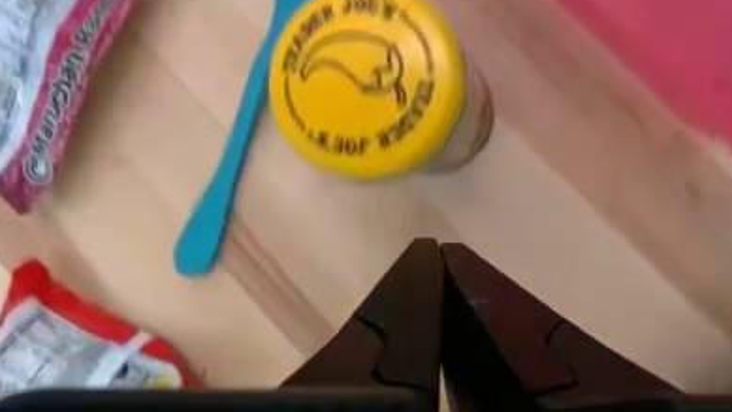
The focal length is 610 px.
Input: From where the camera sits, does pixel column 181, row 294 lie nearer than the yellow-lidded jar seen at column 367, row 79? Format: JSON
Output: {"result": false}
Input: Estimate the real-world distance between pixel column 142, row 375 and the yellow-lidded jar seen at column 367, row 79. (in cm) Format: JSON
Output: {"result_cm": 18.5}
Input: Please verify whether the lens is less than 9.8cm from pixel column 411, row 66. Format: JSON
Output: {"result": false}
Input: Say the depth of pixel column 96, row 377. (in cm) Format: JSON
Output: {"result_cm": 26.6}
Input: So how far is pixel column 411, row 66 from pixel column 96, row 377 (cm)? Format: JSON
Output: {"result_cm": 20.2}
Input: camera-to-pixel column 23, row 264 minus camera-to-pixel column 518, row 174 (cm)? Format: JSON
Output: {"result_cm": 5.5}
